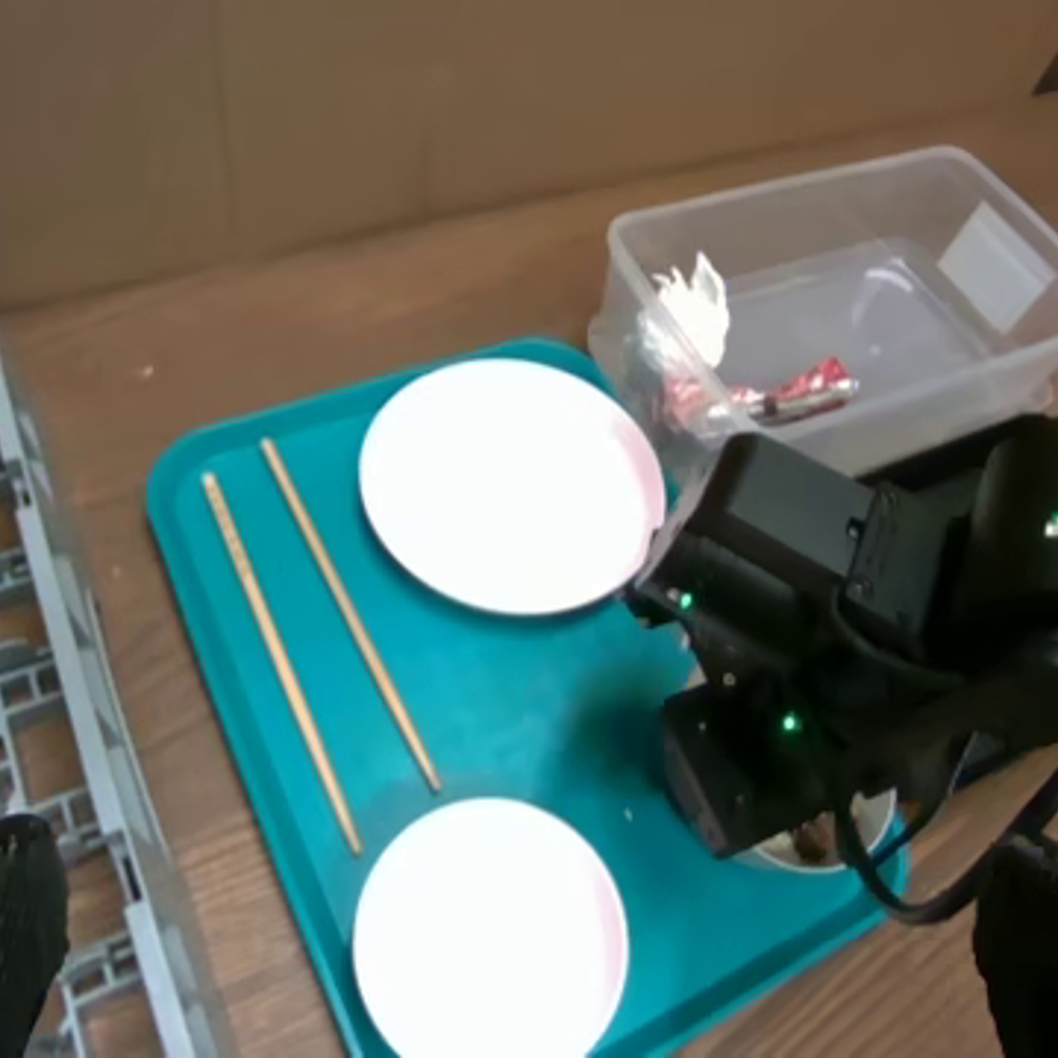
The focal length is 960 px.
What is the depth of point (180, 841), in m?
0.460
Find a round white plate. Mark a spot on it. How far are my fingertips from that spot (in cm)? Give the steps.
Where the fingertips would meet: at (516, 869), depth ~ 9.5 cm
Round white plate: at (512, 498), depth ~ 58.9 cm
Forward = object depth - fingertip depth = 58.9 - 9.5 = 49.4 cm
Right of the fingertips ~ -0.7 cm
Down from the fingertips ~ -5.4 cm
Straight-line distance = sqrt(forward**2 + right**2 + down**2) = sqrt(49.4**2 + (-0.7)**2 + (-5.4)**2) = 49.7 cm
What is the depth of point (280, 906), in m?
0.451
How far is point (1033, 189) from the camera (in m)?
0.873
